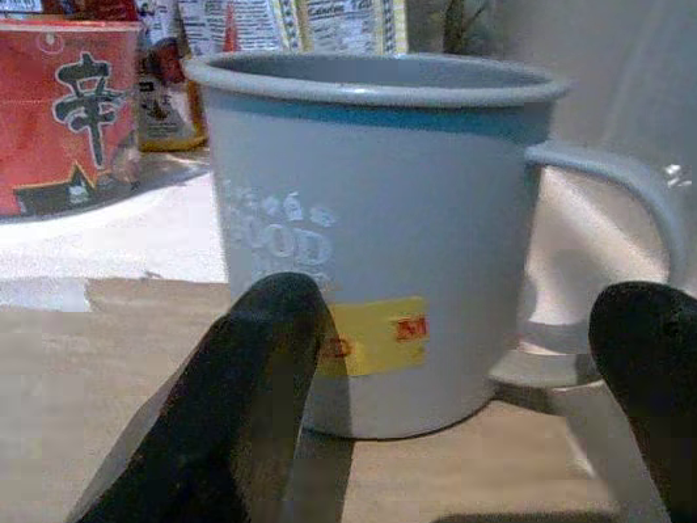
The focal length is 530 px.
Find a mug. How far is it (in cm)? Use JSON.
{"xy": [381, 231], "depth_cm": 9.6}
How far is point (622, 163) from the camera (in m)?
0.100
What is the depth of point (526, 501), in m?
0.110
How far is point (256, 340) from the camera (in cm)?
7.4
